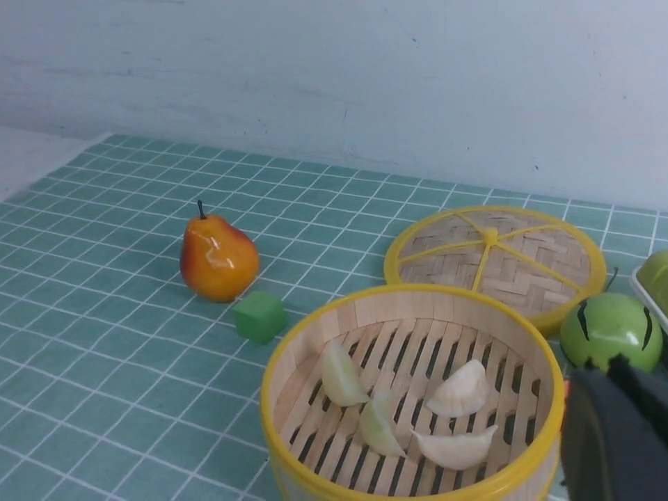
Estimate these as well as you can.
the steamer @ (316,328) camera distance (centimeters): 54
camera range to the point at (463,271) (centimeters): 62
depth of the point at (122,291) (centimeters): 73
range the point at (277,200) to the steamer @ (316,328) (centimeters): 35
the point at (277,200) depth from viewpoint (centimeters): 86
the point at (216,118) camera distance (centimeters): 101
